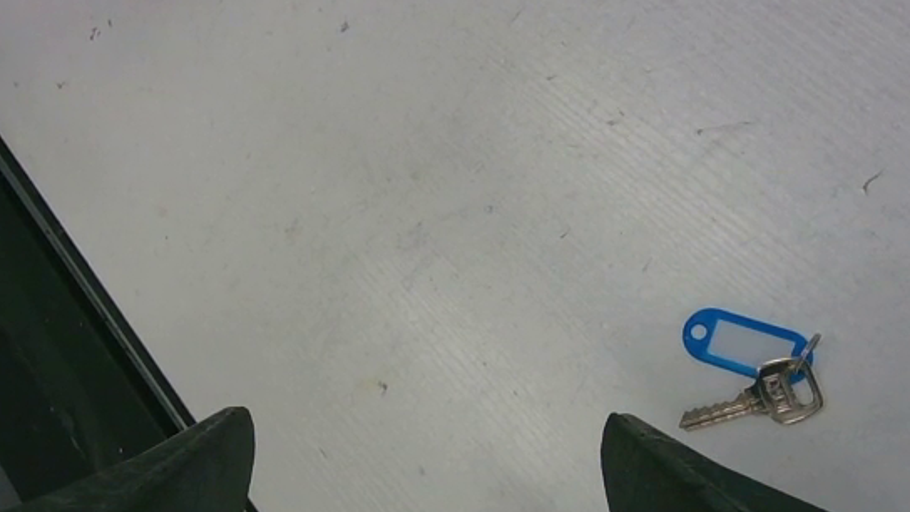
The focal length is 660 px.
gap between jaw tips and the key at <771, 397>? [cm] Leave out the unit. 16.9
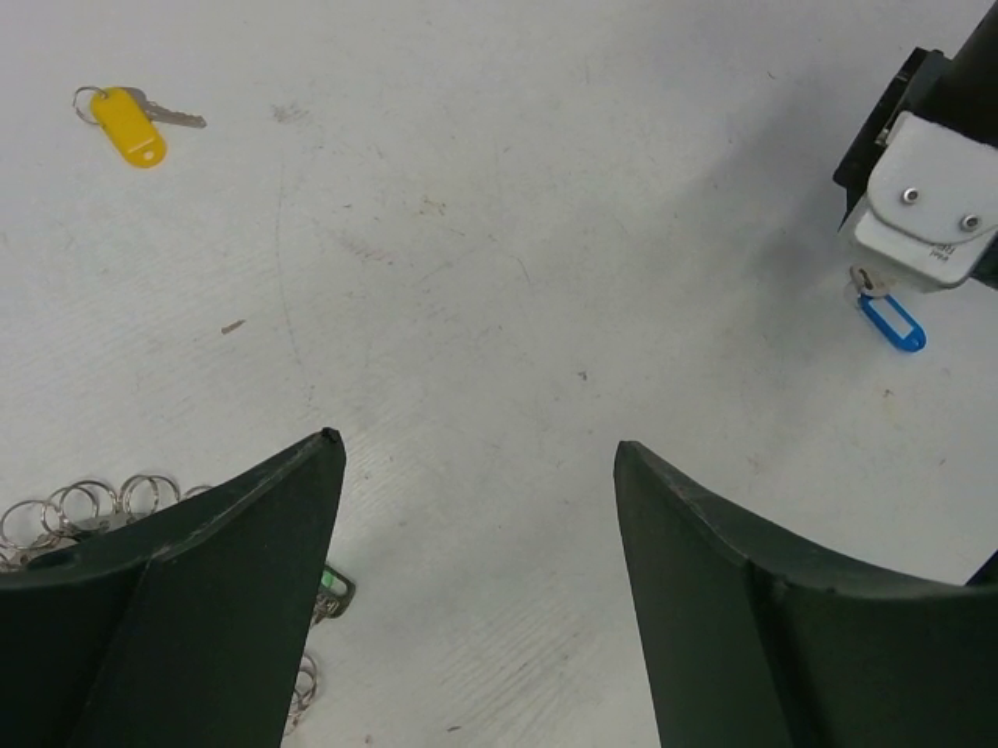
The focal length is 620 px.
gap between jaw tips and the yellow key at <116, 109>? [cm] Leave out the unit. 31.2
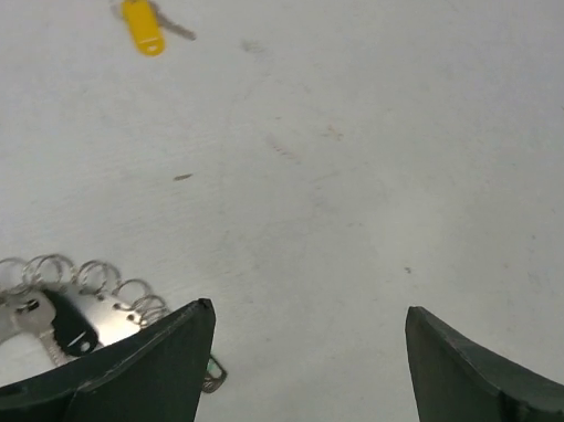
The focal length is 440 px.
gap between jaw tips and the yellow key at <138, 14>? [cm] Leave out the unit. 30.7
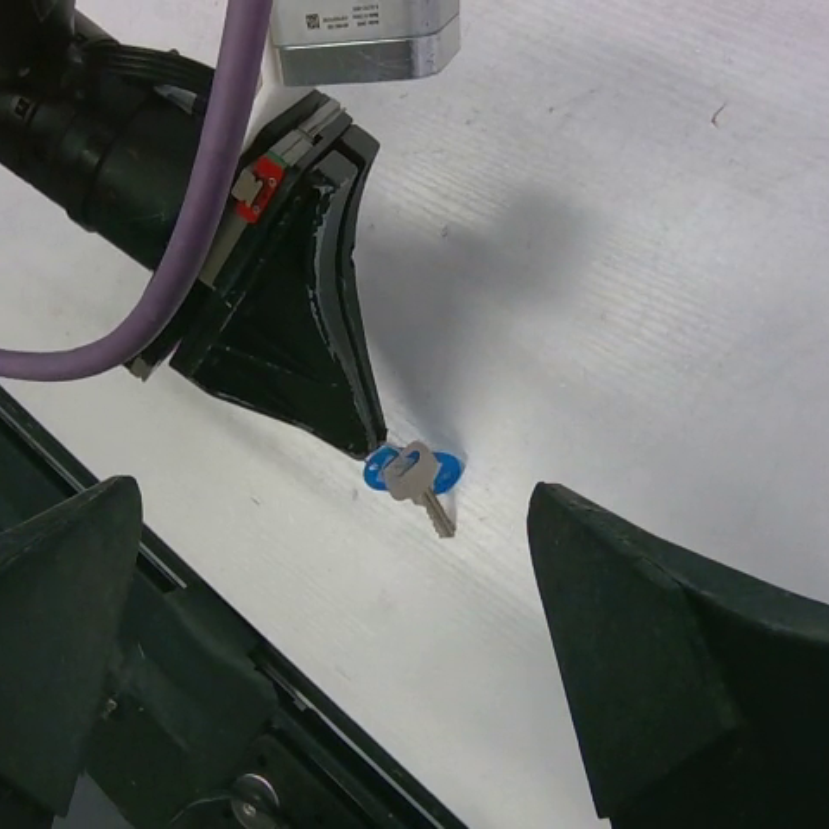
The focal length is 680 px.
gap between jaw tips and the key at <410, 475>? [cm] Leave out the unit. 15.3
